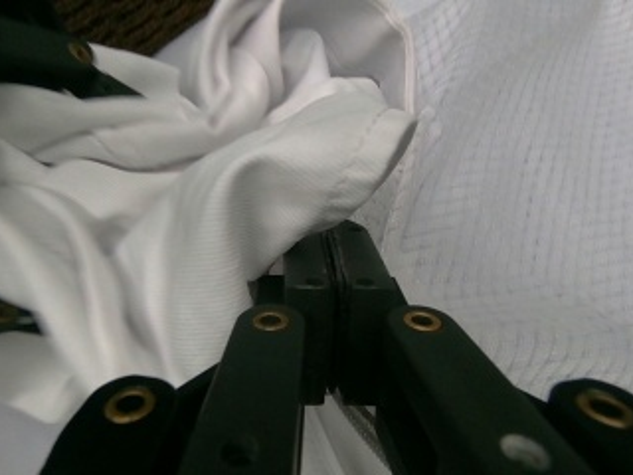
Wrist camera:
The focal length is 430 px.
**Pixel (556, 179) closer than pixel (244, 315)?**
no

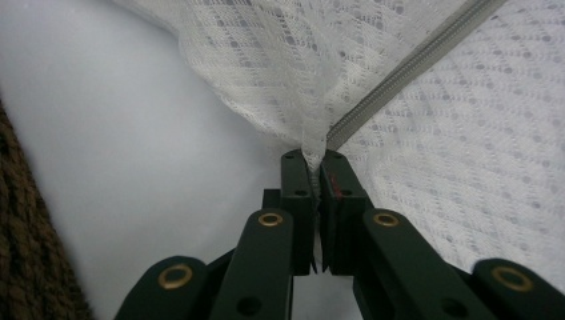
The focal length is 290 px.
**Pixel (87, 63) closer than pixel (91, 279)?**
no

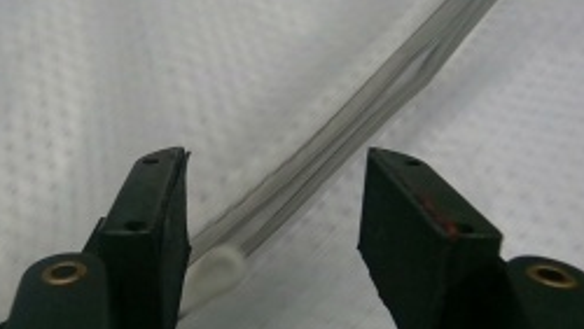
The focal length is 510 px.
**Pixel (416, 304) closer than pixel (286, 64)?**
yes

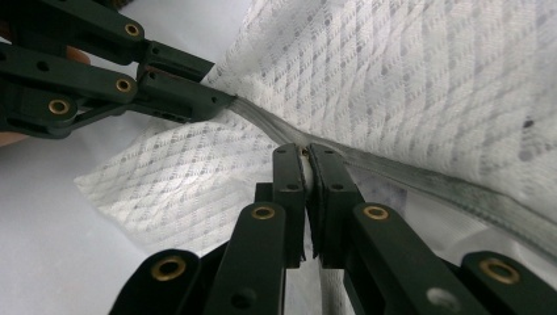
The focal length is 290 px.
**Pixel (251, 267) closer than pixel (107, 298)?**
yes

